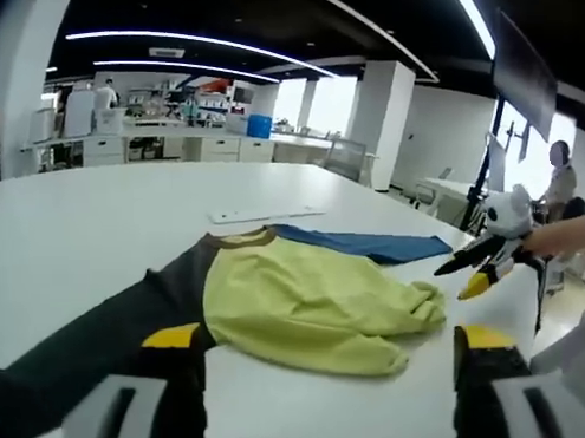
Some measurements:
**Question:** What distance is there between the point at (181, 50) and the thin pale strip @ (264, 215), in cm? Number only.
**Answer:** 637.9

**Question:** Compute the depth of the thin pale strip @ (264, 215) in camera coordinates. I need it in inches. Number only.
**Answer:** 22.2

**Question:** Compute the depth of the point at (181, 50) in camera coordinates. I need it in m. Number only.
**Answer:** 4.602

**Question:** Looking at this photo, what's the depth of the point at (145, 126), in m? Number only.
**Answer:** 2.495

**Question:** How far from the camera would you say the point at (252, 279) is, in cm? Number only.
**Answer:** 31.3

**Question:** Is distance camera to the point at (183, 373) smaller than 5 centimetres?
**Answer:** No

